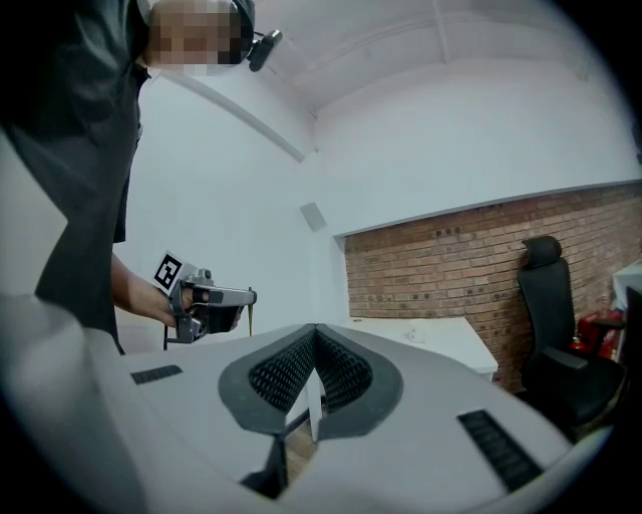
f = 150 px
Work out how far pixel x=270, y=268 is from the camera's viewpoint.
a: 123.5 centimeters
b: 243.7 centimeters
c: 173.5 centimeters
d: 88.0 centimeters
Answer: d
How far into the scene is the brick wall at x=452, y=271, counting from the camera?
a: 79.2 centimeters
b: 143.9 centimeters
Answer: a
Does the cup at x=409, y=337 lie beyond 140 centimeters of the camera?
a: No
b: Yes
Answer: a
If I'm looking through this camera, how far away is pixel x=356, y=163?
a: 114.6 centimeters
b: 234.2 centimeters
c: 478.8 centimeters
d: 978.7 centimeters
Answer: a
